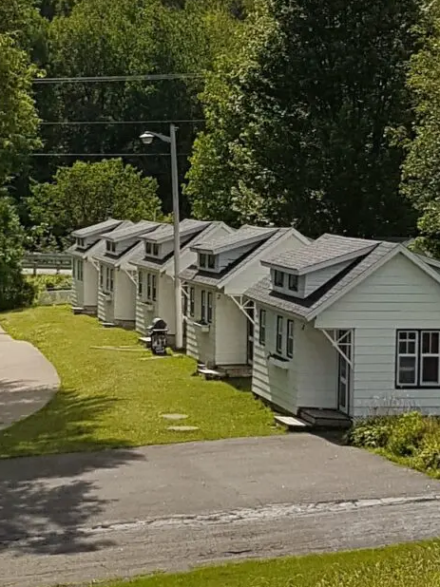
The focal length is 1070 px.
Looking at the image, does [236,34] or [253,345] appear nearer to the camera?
[253,345]

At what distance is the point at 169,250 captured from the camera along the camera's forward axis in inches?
1685

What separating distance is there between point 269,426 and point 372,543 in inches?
419

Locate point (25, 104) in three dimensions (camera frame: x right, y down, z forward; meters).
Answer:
(-5.98, -5.82, 32.92)

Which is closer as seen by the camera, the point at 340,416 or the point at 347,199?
the point at 340,416

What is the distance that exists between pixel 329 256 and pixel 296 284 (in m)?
1.11

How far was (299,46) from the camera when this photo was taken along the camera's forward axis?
45986 mm

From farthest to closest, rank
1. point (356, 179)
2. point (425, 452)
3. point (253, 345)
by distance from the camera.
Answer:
1. point (356, 179)
2. point (253, 345)
3. point (425, 452)

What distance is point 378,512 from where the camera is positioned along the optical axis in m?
17.4

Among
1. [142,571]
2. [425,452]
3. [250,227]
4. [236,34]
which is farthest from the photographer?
[236,34]

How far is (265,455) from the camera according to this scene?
22.5 meters

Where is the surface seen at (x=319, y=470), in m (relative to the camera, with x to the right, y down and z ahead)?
(1.96, 3.49, 20.98)

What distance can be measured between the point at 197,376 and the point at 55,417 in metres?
7.37

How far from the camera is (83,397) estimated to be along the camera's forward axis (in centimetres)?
3088

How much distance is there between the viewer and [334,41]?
149 ft

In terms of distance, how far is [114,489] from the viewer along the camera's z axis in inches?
771

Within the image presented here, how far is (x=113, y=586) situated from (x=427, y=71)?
2640 cm

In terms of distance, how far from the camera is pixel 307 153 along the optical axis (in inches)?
1783

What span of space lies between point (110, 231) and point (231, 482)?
37.4m

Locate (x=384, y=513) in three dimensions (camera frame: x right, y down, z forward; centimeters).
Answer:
(267, 358, 1732)

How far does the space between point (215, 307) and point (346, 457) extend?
1299 cm

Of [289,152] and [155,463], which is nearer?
[155,463]

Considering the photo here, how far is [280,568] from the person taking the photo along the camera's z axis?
14.1 metres
